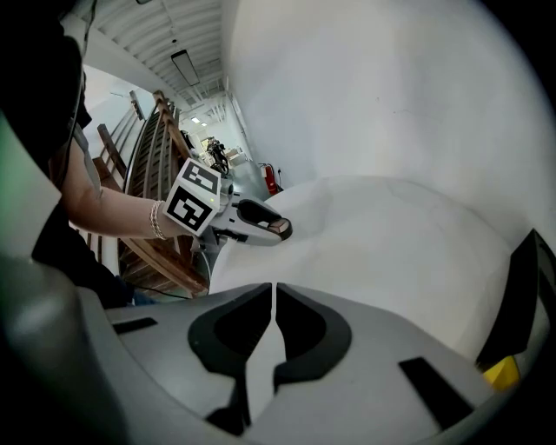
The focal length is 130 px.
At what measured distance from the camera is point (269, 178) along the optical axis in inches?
71.80

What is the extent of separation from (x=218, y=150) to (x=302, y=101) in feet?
10.457

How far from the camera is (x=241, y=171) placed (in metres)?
3.262

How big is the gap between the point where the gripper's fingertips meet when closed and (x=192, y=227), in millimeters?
135

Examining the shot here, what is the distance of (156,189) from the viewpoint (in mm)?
1184

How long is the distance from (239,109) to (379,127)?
2.639 m

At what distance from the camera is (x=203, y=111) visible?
2892mm

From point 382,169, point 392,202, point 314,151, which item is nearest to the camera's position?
point 392,202

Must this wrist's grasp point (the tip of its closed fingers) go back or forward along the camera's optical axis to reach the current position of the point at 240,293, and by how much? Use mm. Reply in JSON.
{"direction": "back", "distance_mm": 22}

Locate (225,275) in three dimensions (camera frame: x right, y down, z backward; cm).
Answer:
(-10.0, 11.6, -24.0)

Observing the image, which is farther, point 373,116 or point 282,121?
point 282,121

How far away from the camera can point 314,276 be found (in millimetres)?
189

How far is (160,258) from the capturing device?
2.366 feet

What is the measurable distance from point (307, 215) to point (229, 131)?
4.261 metres

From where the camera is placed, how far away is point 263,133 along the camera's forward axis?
147.4cm

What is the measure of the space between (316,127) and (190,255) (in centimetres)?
156.0

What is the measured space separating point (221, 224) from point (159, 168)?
5.455 ft

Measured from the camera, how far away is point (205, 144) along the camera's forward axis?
3121mm

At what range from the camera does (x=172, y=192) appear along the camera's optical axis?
0.141 m

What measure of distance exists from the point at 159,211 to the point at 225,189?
0.111 m

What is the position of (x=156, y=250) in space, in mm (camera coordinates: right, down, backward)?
(-800, 220, -687)

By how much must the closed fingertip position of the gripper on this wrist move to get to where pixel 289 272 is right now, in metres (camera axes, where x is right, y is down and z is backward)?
(0.031, 0.038, -0.101)

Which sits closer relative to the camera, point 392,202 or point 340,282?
point 340,282

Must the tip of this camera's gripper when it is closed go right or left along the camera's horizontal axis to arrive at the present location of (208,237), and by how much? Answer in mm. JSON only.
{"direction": "left", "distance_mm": 101}

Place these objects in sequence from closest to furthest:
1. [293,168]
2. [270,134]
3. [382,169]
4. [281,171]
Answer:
[382,169], [293,168], [270,134], [281,171]

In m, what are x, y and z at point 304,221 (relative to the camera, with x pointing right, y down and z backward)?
(0.065, 0.007, -0.287)
